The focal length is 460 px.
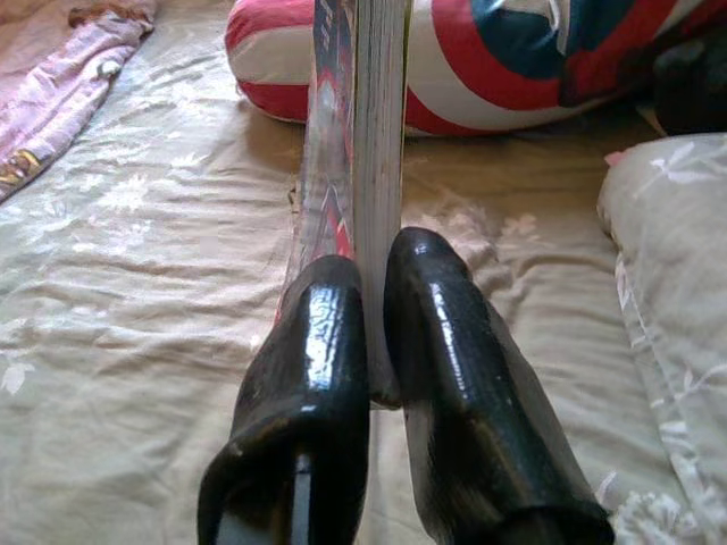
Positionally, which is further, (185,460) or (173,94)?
(173,94)

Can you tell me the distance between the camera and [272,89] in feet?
2.242

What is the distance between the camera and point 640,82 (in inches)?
23.86

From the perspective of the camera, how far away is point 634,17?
21.31 inches

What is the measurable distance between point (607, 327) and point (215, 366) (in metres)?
0.387

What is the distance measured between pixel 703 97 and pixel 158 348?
666 mm

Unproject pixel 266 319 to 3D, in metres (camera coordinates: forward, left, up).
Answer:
(0.476, 0.097, -0.053)

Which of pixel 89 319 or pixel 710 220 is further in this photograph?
pixel 89 319

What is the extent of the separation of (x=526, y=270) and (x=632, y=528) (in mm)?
266

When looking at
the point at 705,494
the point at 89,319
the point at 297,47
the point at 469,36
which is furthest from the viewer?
the point at 297,47

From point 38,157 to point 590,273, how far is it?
807mm

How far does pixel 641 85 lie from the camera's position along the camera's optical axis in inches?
24.16

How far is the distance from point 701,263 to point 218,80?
86.9 cm

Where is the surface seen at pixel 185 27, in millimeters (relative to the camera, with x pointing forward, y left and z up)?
(1134, 435, 608)

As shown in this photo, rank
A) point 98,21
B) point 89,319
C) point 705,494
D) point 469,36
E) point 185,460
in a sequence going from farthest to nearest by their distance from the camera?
point 98,21 → point 469,36 → point 89,319 → point 185,460 → point 705,494

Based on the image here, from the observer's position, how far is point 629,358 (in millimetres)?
417

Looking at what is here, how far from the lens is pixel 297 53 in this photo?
637 millimetres

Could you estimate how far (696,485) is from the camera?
0.313 meters

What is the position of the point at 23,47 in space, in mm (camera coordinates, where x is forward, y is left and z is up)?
(985, 727, 483)

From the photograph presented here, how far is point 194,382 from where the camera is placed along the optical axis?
42.8 centimetres

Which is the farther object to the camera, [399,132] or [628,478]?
[628,478]

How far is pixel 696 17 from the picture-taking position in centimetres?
53.7

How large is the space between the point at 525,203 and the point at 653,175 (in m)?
0.150
